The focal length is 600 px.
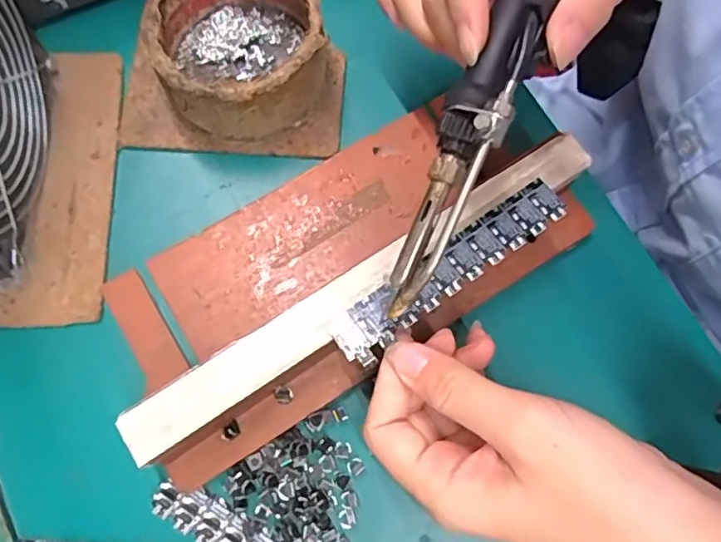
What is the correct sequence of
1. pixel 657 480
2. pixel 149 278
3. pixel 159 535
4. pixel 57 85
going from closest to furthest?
pixel 657 480, pixel 159 535, pixel 149 278, pixel 57 85

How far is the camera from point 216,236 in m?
0.28

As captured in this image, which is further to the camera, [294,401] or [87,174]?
[87,174]

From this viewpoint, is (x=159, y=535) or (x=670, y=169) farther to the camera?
(x=670, y=169)

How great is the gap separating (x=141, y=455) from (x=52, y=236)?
0.12 meters

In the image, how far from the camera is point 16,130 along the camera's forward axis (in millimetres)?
265

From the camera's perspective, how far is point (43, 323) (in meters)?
0.27

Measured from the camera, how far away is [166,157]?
29.9 centimetres

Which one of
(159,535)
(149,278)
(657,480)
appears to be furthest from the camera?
(149,278)

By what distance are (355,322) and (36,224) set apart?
0.17 metres

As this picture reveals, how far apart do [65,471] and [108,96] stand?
0.600 feet

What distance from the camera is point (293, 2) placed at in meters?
0.31

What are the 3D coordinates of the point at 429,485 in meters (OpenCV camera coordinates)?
(0.024, 0.074, 0.207)

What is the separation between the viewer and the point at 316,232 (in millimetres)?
281

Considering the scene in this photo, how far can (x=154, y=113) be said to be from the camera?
0.30m

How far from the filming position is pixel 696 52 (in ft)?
0.81

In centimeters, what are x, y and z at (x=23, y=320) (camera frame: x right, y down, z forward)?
(-15.3, 2.3, 27.2)

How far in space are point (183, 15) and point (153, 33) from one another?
0.117 feet

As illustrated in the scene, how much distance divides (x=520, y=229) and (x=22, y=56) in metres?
0.24

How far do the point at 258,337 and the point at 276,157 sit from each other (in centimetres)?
10.6

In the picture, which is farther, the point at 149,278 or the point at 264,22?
the point at 264,22

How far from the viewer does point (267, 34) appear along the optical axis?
1.036 ft

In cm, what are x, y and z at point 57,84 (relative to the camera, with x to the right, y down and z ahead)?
(-15.5, -9.5, 30.6)
